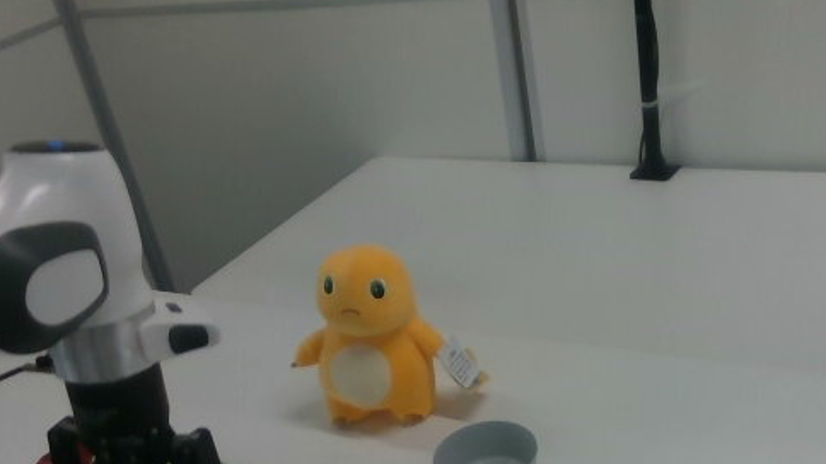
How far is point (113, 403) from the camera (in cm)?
83.2
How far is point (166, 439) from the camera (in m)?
0.87
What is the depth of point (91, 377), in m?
0.81
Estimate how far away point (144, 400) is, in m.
0.85
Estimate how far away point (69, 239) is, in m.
0.73
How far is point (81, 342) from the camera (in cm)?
79.8
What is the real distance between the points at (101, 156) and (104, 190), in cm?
2.5
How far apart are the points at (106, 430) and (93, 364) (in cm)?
6.4
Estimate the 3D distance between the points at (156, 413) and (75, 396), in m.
0.06
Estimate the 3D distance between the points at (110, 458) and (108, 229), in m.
0.21
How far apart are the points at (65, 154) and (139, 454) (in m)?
0.26
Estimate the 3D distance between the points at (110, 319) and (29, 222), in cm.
11.0
